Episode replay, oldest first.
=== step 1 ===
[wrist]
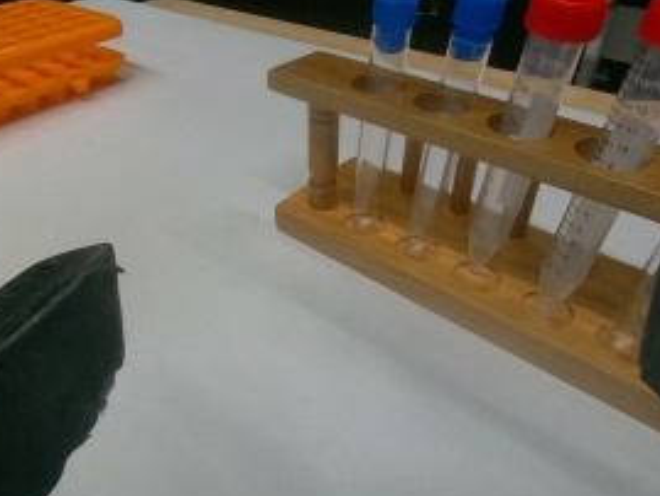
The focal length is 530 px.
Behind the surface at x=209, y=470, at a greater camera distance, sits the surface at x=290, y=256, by 8.5 centimeters.
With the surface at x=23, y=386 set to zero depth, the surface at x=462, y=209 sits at 19.8 centimeters.
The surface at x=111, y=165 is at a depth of 32.8 centimeters.
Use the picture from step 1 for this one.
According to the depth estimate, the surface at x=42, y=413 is 6.5 centimeters from the camera.
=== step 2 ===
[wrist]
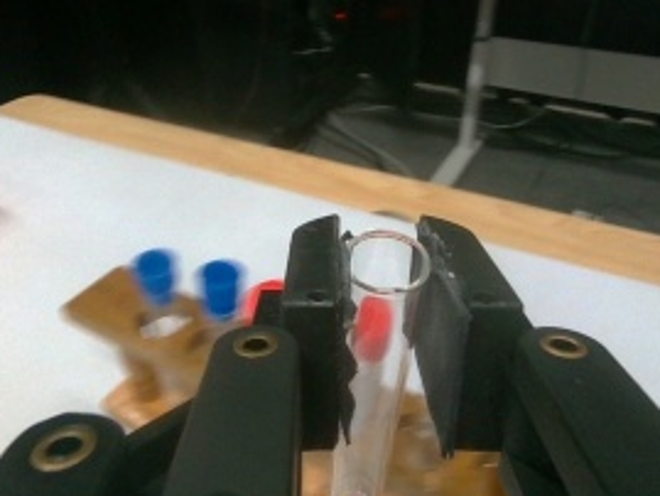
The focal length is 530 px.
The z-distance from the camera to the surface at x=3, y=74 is 133.6 centimeters.
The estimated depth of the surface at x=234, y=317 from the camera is 20.1 centimeters.
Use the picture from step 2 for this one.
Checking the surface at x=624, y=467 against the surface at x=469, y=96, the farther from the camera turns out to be the surface at x=469, y=96.
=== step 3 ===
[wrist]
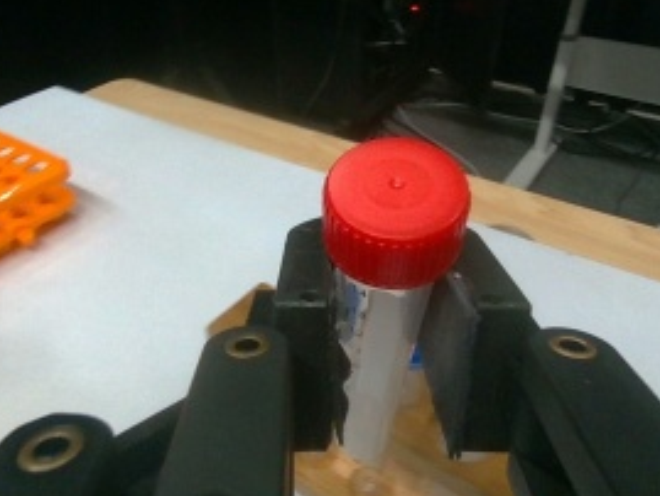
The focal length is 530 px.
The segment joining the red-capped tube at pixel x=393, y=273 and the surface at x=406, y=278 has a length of 0.2 centimeters.
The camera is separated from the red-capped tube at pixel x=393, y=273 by 7.7 centimeters.
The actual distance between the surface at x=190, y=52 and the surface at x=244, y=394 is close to 170.2 centimeters.
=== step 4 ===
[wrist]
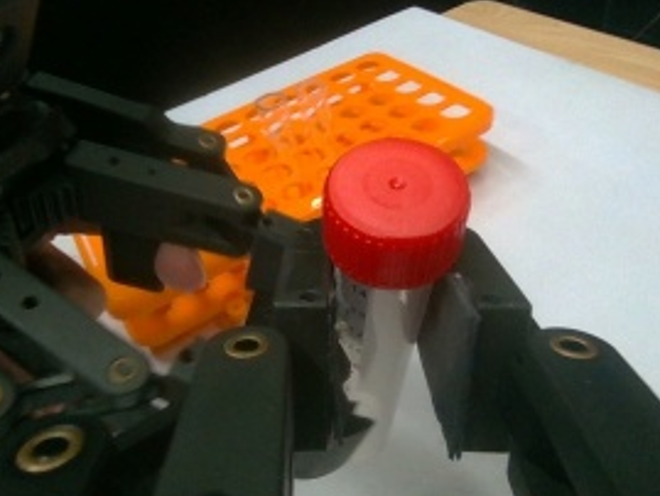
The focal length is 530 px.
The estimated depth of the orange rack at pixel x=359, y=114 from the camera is 33.9 centimeters.
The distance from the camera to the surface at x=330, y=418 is 8.4 centimeters.
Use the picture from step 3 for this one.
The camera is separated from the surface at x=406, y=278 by 7.8 centimeters.
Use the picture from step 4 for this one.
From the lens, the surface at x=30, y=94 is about 13.6 centimeters away.
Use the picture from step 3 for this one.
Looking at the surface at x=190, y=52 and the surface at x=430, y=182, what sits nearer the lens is the surface at x=430, y=182.
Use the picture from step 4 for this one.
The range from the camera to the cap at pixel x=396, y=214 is 7.2 centimeters.
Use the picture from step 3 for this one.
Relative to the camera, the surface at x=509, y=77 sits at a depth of 202.3 centimeters.
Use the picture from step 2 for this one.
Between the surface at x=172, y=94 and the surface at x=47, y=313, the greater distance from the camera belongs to the surface at x=172, y=94.
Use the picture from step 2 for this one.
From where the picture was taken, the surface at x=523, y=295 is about 36.4 centimeters away.
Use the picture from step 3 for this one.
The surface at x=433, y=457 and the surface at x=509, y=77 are 209.0 centimeters apart.
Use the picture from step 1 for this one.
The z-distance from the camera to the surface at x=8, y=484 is 6.0 centimeters.
